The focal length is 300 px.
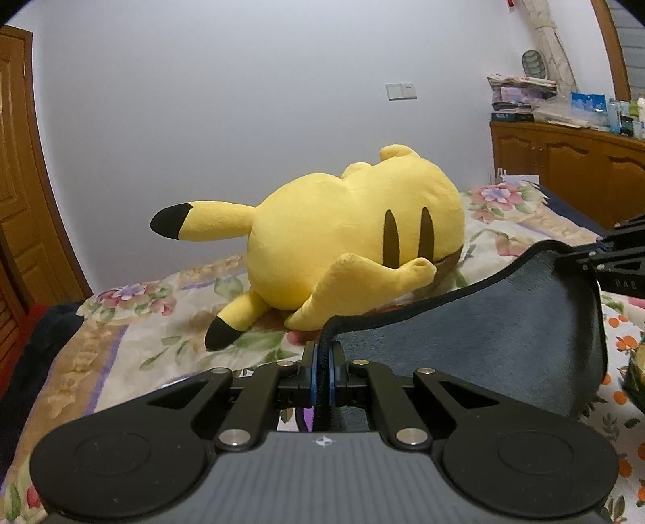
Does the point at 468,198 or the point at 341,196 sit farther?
the point at 468,198

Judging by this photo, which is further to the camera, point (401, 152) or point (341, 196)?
point (401, 152)

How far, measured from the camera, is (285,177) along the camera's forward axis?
1.43m

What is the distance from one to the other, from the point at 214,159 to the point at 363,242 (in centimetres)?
118.2

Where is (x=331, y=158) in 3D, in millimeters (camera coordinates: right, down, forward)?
(30, -612, 1437)

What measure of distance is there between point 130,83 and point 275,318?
147.2 cm

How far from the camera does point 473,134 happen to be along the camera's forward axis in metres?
1.50

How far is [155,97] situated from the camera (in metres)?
1.10

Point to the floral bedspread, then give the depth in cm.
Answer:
(161,322), 56.4 cm

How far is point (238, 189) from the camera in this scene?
140.8 cm

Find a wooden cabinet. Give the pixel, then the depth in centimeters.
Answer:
(564, 169), 105.6 centimeters

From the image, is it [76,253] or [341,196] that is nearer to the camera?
[341,196]

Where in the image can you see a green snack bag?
(636,375)

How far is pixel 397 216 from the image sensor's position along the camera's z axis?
452mm

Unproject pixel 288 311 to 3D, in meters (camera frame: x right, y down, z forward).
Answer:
(-0.064, 0.056, 0.517)

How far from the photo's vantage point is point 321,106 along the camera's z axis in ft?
4.31

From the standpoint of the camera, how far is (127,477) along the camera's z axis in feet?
0.12

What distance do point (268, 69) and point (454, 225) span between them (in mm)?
1267

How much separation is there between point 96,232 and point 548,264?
1.85 meters

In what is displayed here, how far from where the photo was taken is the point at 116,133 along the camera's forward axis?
43.99 inches
